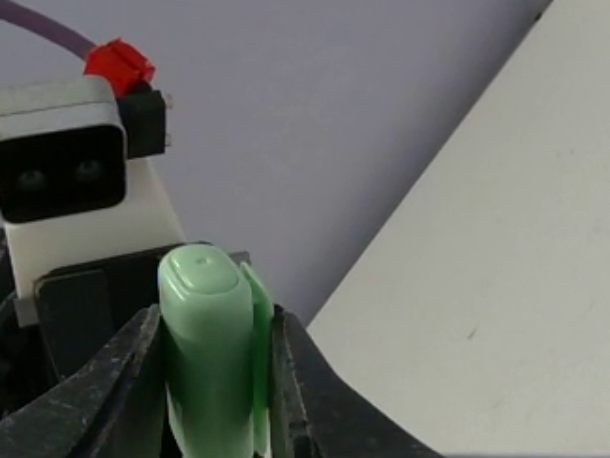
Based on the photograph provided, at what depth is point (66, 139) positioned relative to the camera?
0.715ft

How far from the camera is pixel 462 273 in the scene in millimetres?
714

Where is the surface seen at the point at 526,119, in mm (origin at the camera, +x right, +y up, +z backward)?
(225, 112, -775)

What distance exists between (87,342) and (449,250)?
569 mm

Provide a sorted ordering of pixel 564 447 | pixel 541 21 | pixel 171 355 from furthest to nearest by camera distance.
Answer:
pixel 541 21 → pixel 564 447 → pixel 171 355

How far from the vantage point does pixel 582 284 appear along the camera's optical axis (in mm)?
604

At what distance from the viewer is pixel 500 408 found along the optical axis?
593mm

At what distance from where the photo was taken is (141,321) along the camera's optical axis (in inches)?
5.29

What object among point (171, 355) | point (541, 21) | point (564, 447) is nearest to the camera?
point (171, 355)

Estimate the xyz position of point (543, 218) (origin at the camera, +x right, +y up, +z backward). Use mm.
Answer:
(211, 9, -676)

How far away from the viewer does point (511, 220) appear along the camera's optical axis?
70.7 cm

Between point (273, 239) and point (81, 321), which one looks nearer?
point (81, 321)

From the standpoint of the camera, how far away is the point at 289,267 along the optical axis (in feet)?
2.864

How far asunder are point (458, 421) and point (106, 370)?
54.9cm

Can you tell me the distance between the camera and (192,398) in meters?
0.137

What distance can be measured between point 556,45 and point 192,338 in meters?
0.769

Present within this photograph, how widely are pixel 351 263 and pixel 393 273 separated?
0.119 meters

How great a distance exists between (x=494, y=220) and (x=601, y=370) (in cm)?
21.1

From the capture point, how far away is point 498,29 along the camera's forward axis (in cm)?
90.8

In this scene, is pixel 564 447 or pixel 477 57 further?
pixel 477 57

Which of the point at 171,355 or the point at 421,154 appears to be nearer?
the point at 171,355

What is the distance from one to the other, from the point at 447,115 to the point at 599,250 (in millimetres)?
341

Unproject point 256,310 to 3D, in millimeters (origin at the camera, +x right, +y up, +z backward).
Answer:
(-9, -15, -136)
